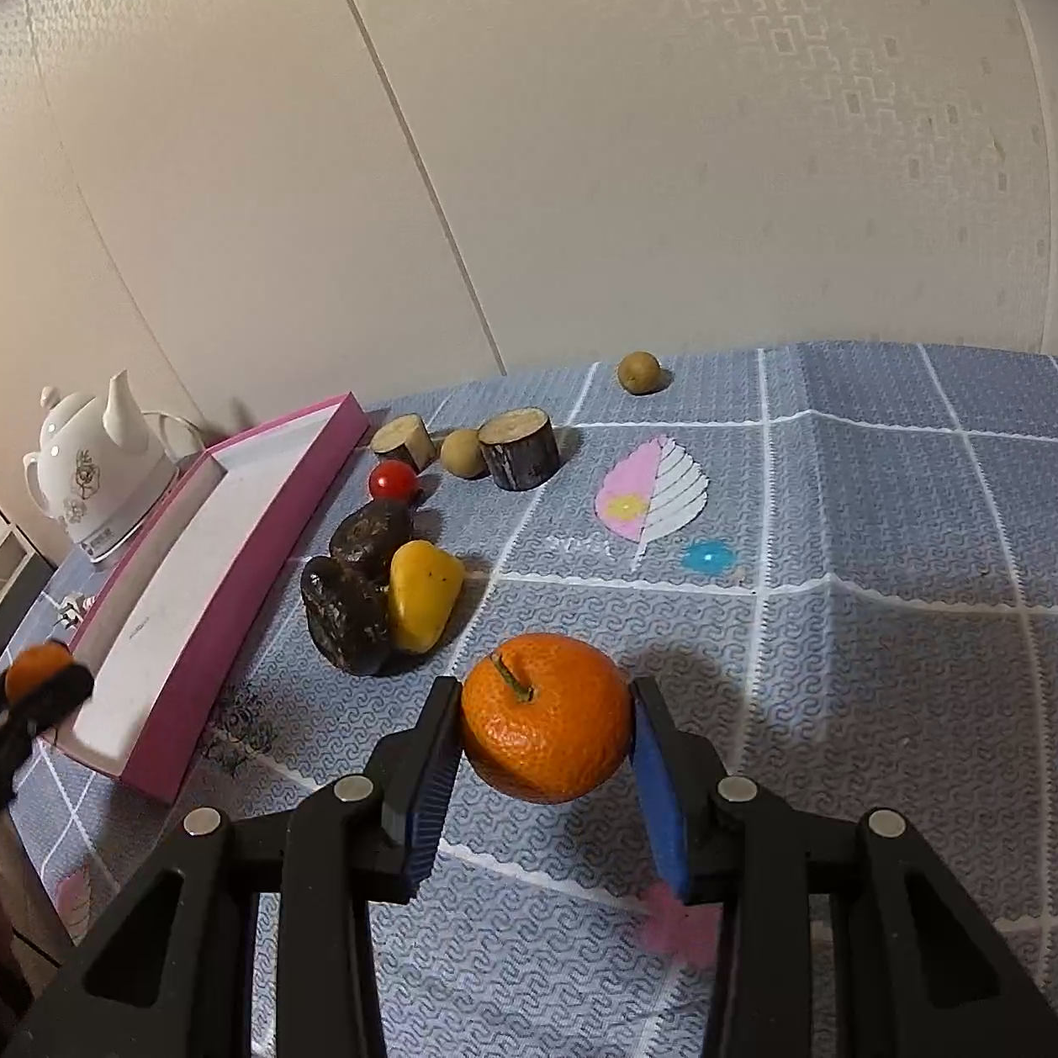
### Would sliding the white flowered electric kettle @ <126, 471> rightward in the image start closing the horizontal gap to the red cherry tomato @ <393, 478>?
yes

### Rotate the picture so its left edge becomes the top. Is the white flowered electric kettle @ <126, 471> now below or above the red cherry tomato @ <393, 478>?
above

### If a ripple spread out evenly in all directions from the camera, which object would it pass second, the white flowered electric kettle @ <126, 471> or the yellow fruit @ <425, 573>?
the white flowered electric kettle

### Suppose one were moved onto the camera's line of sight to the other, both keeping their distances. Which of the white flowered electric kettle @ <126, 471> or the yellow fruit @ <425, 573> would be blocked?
the white flowered electric kettle

